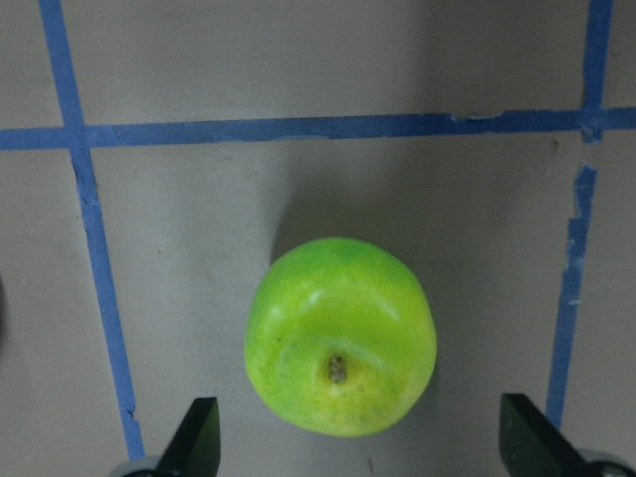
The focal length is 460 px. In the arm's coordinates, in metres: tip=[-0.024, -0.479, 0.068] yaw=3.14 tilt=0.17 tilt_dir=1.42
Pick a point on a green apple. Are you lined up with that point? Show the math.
Green apple: at (339, 337)
Where the gripper would land: (354, 375)
Offset right in the picture: about -0.006 m
Offset up in the picture: about 0.016 m
Picture right, in the arm's axes = (cos(yaw), sin(yaw)) = (cos(3.14), sin(3.14)) = (-1.000, 0.002)
Picture up, in the arm's axes = (-sin(yaw), cos(yaw)) = (-0.002, -1.000)
Move = offset right * picture right + offset up * picture up = -0.006 * (-1.000, 0.002) + 0.016 * (-0.002, -1.000) = (0.006, -0.016) m
Target = tip + move = (-0.024, -0.479) + (0.006, -0.016) = (-0.018, -0.495) m
Distance to move = sqrt(0.006^2 + (-0.016)^2) = 0.017 m
Lined up (within 0.02 m)? 0.017 < 0.02, so yes
